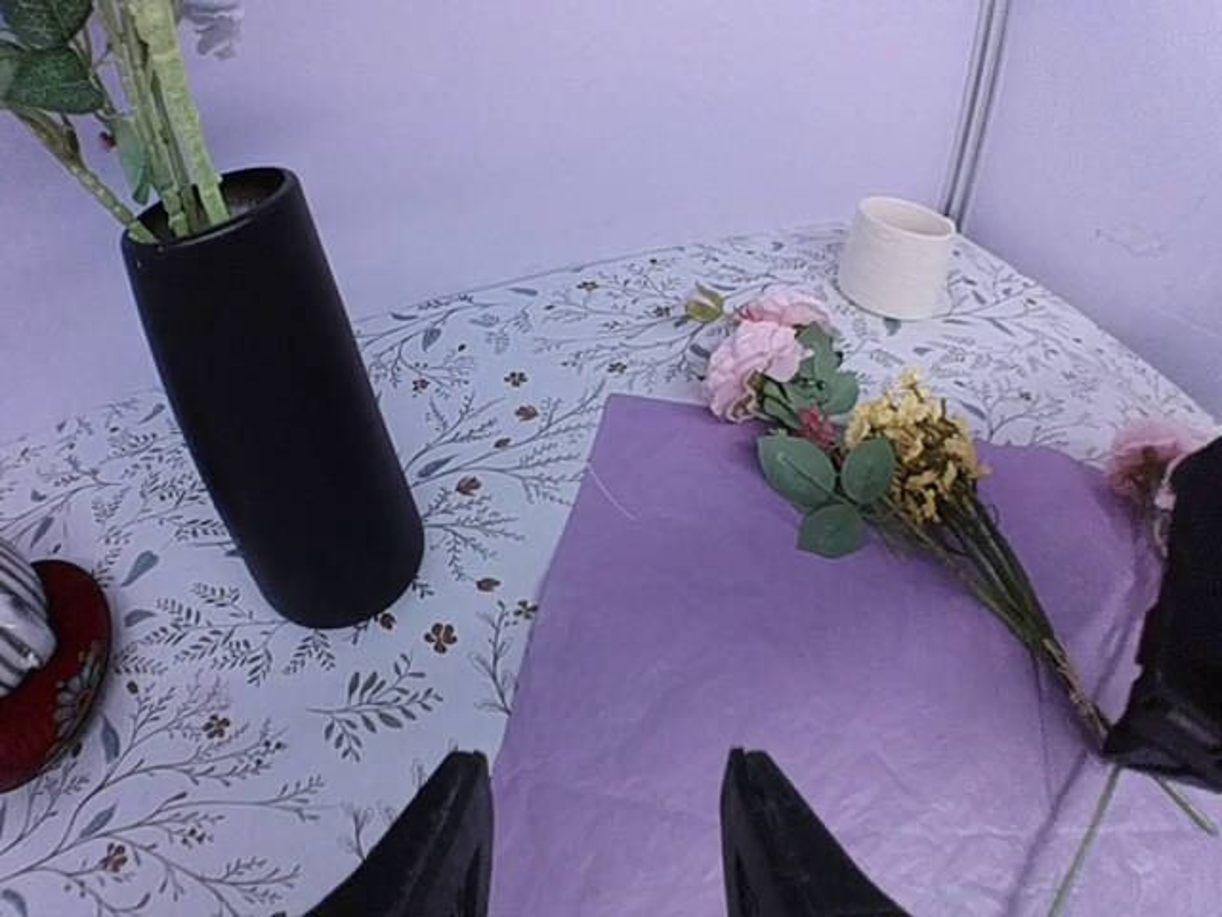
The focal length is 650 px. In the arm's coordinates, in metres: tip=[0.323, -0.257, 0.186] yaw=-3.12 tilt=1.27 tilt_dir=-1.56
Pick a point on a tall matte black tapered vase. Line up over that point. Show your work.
Tall matte black tapered vase: at (268, 402)
Spot straight below the gripper: (594, 912)
Error right in the image ≈ -0.124 m
Error up in the image ≈ 0.139 m
Image right, in the arm's axes = (cos(yaw), sin(yaw)) = (cos(-3.12), sin(-3.12)) = (-1.000, -0.022)
Image up, in the arm's axes = (-sin(yaw), cos(yaw)) = (0.022, -1.000)
Move = error right × image right + error up × image up = -0.124 × (-1.000, -0.022) + 0.139 × (0.022, -1.000) = (0.127, -0.136) m
Target = tip + move = (0.323, -0.257) + (0.127, -0.136) = (0.450, -0.393) m
Distance to move = √(0.127² + (-0.136)²) = 0.186 m
Lined up to begin with (within 0.02 m)? 0.186 ≥ 0.02, so no
